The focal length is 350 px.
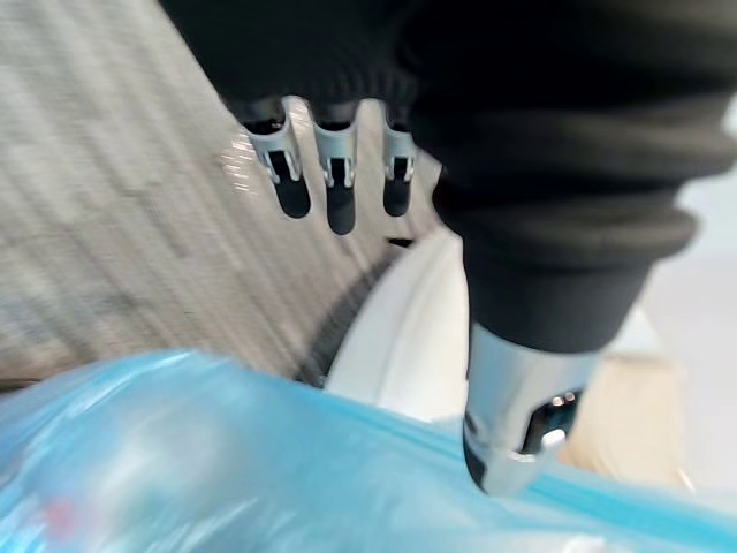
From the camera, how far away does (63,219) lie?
18.83 inches

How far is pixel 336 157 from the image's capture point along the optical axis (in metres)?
0.156

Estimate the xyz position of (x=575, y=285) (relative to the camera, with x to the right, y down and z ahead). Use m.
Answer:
(0.028, 0.000, 0.050)

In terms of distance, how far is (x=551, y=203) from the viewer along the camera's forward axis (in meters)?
0.047

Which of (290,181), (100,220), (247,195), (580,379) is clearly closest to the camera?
(580,379)

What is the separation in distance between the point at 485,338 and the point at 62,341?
605mm

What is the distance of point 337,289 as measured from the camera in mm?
934

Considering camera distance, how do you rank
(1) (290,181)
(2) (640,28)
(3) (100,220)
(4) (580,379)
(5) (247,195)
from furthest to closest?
(5) (247,195)
(3) (100,220)
(1) (290,181)
(4) (580,379)
(2) (640,28)

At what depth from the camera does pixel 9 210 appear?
1.426ft

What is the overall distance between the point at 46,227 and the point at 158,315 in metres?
0.184

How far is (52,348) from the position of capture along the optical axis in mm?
458

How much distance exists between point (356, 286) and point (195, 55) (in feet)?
3.066

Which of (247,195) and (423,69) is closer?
(423,69)

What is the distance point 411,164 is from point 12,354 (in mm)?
561

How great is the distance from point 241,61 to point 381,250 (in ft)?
3.470

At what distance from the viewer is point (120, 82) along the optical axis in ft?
1.796

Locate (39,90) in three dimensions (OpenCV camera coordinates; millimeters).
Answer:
(-462, -264, 467)

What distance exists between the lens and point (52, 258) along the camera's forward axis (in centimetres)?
46.6

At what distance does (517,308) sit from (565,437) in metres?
0.037

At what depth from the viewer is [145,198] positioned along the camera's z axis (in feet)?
1.856

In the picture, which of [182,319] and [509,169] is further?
[182,319]

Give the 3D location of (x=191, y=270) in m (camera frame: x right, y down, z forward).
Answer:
(-0.336, -0.027, 0.622)
